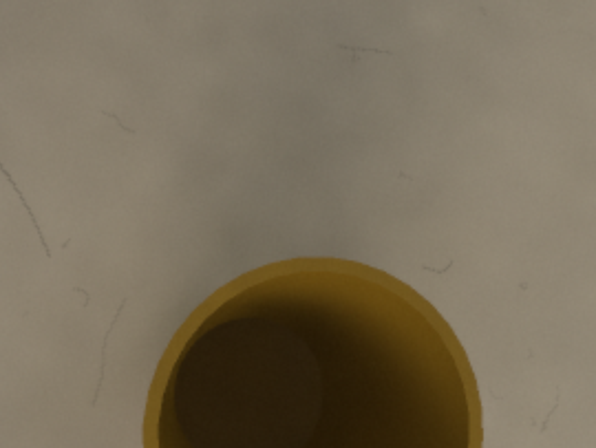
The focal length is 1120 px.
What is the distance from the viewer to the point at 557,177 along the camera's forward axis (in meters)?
0.35

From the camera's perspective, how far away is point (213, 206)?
0.33 metres

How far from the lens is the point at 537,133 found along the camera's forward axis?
0.35 metres

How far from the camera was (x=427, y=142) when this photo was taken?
13.48 inches

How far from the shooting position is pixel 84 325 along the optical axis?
0.32 metres
